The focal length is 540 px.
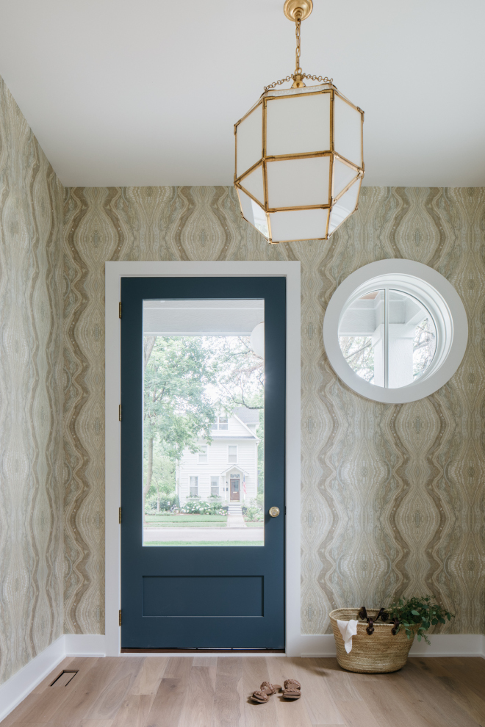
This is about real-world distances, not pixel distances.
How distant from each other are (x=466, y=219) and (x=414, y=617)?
2202mm

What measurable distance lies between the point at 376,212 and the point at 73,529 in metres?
2.50

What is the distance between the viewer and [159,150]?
9.08 ft

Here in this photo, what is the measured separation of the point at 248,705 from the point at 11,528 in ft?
4.31

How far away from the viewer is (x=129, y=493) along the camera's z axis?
305 centimetres

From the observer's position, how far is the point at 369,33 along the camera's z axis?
1.96 metres

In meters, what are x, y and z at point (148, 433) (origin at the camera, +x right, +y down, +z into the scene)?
(-0.54, 0.40, 3.09)

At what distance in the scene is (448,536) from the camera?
9.93ft

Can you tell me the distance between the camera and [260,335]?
312 cm

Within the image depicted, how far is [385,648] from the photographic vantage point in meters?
2.70

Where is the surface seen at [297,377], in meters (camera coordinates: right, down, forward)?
(0.31, 0.08, 3.06)

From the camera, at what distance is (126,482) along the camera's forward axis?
3.06 meters

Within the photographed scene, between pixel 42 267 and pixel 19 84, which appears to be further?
pixel 42 267

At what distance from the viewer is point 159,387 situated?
310cm

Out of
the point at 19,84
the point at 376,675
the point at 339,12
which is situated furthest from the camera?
the point at 376,675

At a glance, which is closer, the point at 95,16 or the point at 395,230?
the point at 95,16

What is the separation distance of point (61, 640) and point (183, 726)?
3.37 feet

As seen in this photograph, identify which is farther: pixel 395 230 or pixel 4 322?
pixel 395 230

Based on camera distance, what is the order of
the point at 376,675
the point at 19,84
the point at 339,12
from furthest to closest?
the point at 376,675, the point at 19,84, the point at 339,12

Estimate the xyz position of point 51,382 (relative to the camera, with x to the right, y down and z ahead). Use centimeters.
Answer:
(-103, 10, 291)

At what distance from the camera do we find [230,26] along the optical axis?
1.92 meters

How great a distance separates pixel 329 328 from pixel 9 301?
1.67m

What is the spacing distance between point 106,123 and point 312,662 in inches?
115
